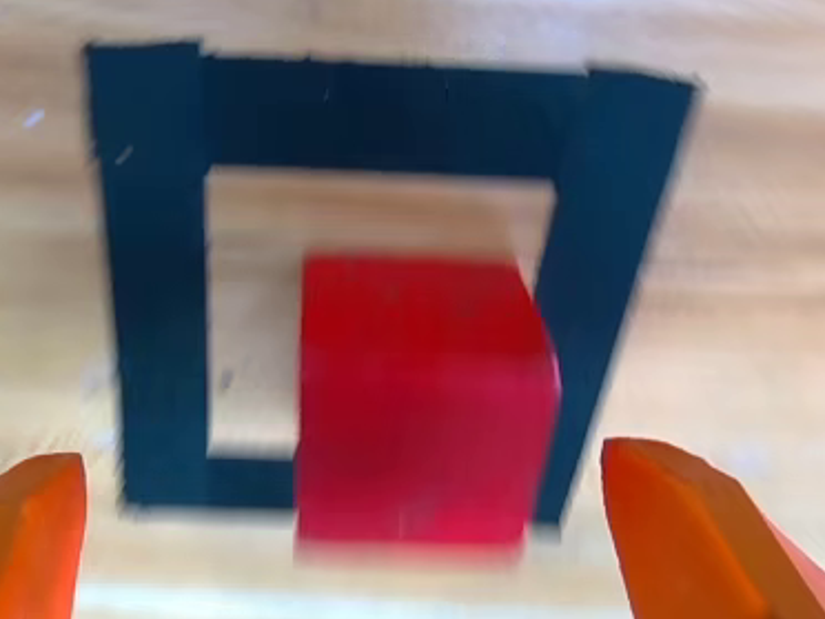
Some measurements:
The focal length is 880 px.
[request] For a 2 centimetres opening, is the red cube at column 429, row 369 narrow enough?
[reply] No
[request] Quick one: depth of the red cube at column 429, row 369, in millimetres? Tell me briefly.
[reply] The z-distance from the camera to the red cube at column 429, row 369 is 132 millimetres.
